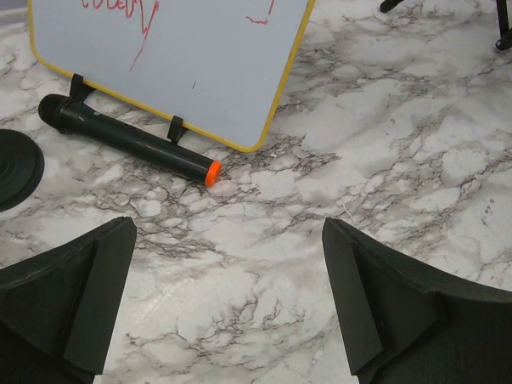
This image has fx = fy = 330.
Q: How far is the small black round-based mic holder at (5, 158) beyond where the jaws currently end, along the gripper axis? A rough figure will do.
A: 209 millimeters
Q: Is the wood-framed whiteboard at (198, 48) sitting left or right of the fingertips?
A: left
Q: State the distance between the gripper fingertips and the black microphone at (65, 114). A rough figure will do.
A: 352 millimeters
Q: Quick check: fingertips to the wood-framed whiteboard, along the approach axis, how far? A rough figure will do.
A: 282 millimeters
Q: Would lining up on the small black round-based mic holder mean heading right? Return a boolean.
A: false
